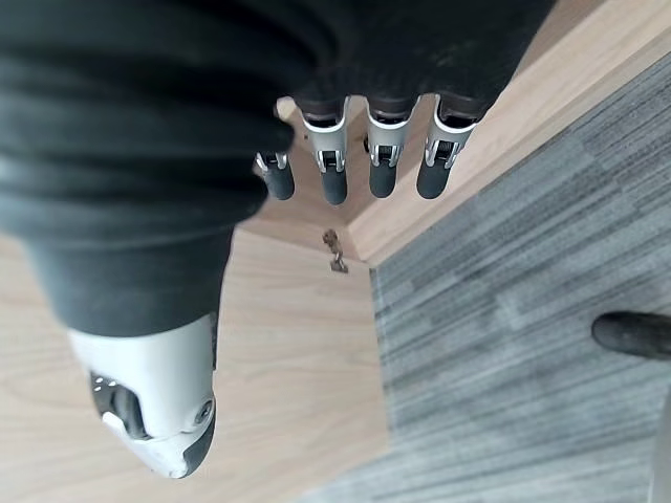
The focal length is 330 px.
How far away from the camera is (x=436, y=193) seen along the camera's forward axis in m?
0.172

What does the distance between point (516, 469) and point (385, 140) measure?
0.667 m

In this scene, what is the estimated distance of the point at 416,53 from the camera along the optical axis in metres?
0.065

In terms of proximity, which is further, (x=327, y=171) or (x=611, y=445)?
(x=611, y=445)

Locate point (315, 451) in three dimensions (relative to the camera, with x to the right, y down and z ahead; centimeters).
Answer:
(-0.4, 29.3, 52.8)

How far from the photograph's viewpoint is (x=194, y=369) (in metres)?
0.068

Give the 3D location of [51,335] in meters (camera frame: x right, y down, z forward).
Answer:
(-0.259, 0.067, 0.322)

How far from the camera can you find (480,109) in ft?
0.363

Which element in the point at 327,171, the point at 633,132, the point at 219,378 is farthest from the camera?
the point at 633,132

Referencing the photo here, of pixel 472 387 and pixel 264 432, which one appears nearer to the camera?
pixel 264 432

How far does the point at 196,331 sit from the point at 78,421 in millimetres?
357

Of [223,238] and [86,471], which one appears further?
[86,471]

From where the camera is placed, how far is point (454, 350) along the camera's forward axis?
663mm

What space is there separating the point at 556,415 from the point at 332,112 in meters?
0.650

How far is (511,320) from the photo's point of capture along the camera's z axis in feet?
1.977

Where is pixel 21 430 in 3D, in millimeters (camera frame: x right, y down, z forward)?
(-262, 144, 290)

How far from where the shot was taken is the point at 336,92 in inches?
3.19

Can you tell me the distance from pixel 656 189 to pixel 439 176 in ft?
1.872

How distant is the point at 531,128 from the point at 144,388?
2.278ft

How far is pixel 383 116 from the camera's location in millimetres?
122

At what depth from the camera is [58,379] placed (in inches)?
12.52

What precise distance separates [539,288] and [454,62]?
62.9 cm

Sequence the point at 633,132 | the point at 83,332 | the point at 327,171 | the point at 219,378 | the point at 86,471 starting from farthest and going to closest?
1. the point at 633,132
2. the point at 219,378
3. the point at 86,471
4. the point at 327,171
5. the point at 83,332
